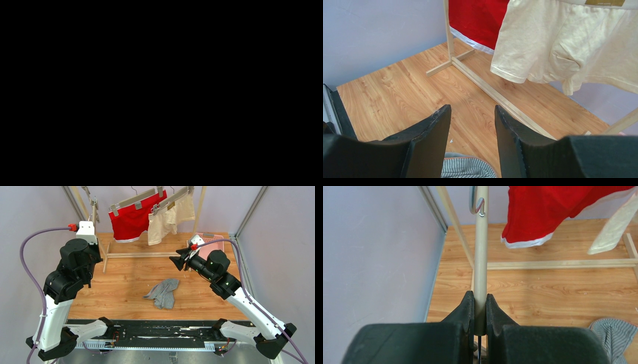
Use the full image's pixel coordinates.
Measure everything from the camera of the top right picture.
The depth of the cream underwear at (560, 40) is 29 centimeters.
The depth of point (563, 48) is 29 centimeters.
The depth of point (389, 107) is 59 centimeters.
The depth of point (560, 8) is 26 centimeters.
